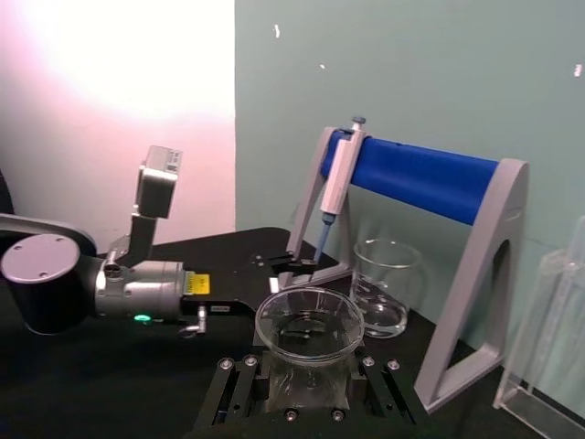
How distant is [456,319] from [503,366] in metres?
0.167

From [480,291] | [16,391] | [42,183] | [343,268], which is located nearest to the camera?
[16,391]

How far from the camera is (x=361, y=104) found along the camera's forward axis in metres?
0.612

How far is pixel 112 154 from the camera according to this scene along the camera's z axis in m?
0.917

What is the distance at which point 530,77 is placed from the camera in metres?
0.391

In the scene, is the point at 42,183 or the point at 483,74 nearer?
the point at 483,74

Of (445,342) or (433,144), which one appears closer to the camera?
(445,342)

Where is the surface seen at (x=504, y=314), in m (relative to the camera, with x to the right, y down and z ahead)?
(0.254, 0.112, 0.423)

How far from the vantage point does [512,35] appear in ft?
1.315

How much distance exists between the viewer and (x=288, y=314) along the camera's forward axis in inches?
6.82

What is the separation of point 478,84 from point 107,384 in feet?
1.837

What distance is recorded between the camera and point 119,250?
0.308 m

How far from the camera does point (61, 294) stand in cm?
30.2

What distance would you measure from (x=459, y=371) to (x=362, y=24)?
1.751 ft

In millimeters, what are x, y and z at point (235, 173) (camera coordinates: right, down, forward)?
(-166, -140, 1090)

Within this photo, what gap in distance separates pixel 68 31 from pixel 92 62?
0.239 ft

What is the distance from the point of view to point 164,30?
0.876 meters

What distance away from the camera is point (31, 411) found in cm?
36.1

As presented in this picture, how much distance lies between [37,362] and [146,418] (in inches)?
6.66

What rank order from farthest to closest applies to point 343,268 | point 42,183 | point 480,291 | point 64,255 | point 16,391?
point 42,183 > point 343,268 > point 480,291 > point 16,391 > point 64,255

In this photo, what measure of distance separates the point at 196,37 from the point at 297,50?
0.328m

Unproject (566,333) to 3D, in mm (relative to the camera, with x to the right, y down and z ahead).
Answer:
(306, 126, 396)

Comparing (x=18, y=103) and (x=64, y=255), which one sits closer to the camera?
(x=64, y=255)
